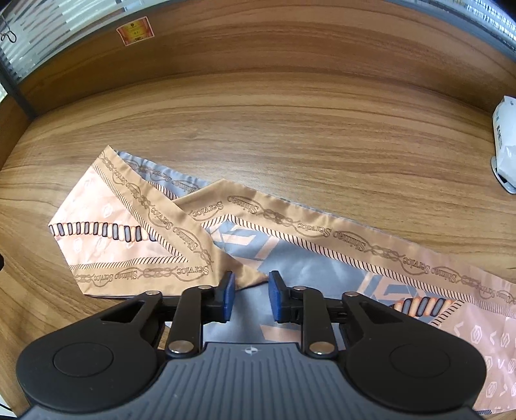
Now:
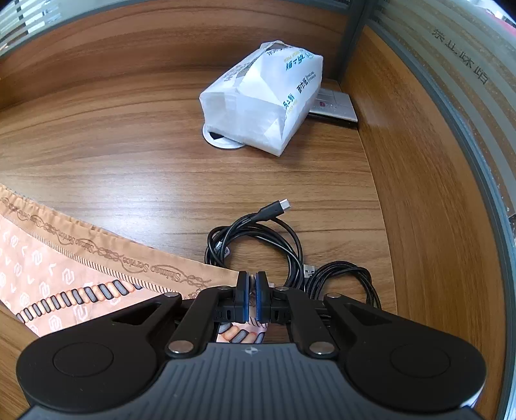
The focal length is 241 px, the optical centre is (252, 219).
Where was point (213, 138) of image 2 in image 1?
[503, 181]
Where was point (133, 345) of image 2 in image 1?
on the gripper
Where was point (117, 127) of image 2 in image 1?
[423, 145]
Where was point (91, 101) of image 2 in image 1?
[356, 99]
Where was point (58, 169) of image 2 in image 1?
[374, 182]
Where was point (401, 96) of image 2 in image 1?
out of view
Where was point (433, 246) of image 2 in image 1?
out of view
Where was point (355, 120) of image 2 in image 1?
out of view
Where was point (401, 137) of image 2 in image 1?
out of view
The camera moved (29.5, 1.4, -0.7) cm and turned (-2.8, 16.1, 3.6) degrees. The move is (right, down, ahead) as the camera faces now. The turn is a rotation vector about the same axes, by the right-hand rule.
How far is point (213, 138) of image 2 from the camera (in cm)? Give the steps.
Same point in image 1: (503, 181)
Lens distortion: too large to triangulate
Depth ≈ 25.6 cm
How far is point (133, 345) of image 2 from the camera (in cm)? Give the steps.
Same point in image 1: it moves with the camera, so can't triangulate
Depth ≈ 5.3 cm
